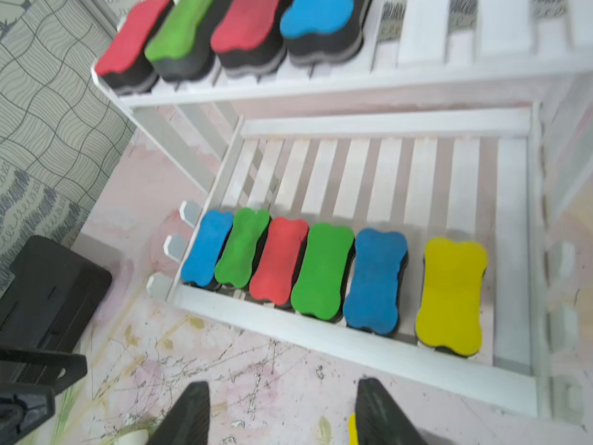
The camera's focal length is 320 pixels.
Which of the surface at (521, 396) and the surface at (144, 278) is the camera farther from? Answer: the surface at (144, 278)
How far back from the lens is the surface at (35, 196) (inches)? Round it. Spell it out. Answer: twenty-three inches
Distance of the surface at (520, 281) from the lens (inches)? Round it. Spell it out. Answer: nine inches
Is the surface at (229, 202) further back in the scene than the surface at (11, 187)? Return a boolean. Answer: false
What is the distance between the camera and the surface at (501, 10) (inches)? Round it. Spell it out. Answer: five inches
